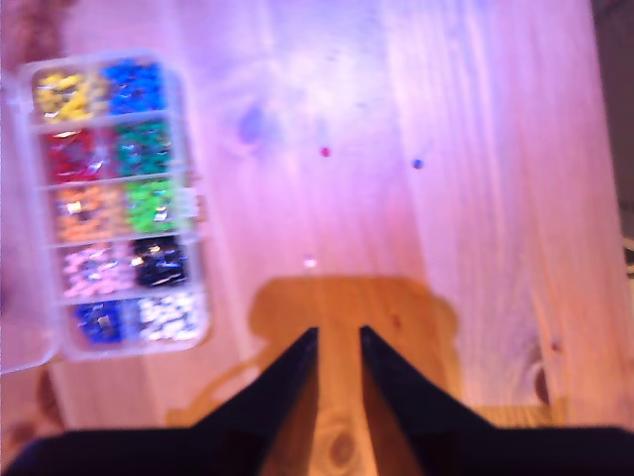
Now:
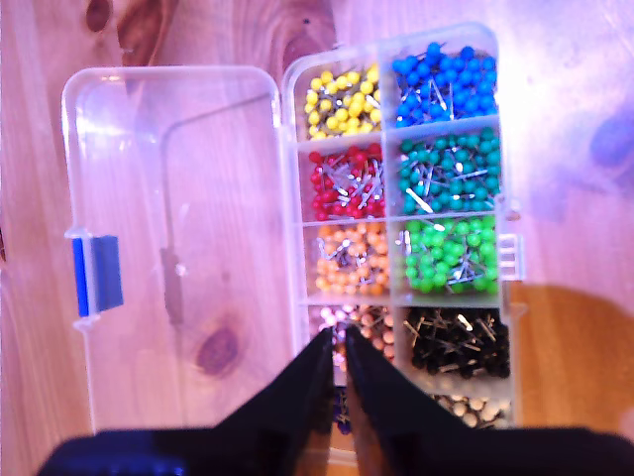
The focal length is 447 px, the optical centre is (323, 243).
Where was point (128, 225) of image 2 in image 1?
out of view
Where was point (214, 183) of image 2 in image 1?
out of view
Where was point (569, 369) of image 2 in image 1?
[239, 272]
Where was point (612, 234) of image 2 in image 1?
[254, 186]
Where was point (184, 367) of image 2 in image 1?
out of view
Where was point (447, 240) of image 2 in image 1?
[151, 194]
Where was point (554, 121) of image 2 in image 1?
[215, 115]
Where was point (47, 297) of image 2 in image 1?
out of view
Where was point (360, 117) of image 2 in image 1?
[83, 108]
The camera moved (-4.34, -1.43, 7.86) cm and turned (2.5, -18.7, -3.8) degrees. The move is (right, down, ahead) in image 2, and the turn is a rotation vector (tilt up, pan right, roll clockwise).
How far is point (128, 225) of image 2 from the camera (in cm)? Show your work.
Match in image 1: out of view, so can't triangulate
Depth: about 19.1 cm
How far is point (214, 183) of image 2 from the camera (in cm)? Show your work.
Match in image 1: out of view, so can't triangulate
Depth: about 17.3 cm
